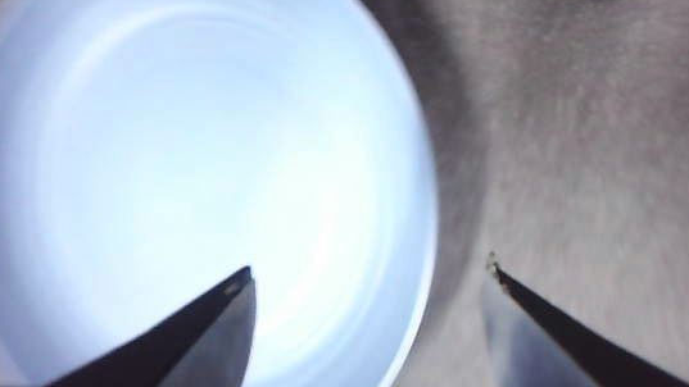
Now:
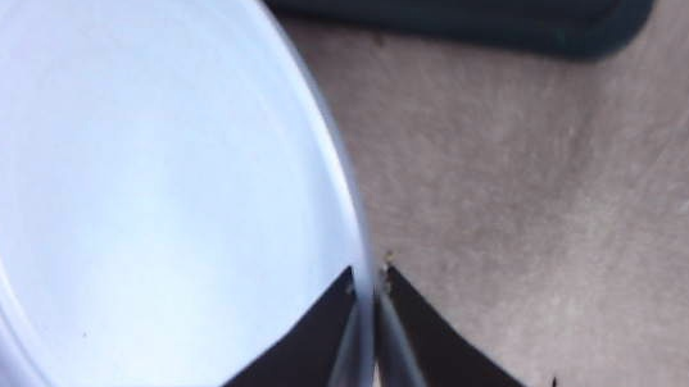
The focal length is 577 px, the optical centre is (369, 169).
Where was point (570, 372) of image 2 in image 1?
out of view
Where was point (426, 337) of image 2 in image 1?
on the gripper
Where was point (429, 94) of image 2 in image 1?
[402, 40]
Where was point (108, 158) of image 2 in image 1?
out of view
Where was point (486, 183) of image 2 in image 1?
[472, 154]
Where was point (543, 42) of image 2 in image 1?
out of view
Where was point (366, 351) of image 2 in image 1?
on the gripper
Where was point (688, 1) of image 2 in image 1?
out of view
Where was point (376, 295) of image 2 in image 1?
on the gripper
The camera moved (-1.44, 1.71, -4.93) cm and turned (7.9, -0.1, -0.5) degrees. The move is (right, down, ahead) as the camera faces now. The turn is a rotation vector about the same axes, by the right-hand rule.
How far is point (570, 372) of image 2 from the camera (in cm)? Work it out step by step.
Match in image 1: out of view, so can't triangulate
Estimated depth ≈ 23.8 cm
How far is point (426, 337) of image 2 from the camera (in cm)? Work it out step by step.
Match in image 1: it moves with the camera, so can't triangulate
Estimated depth ≈ 9.5 cm
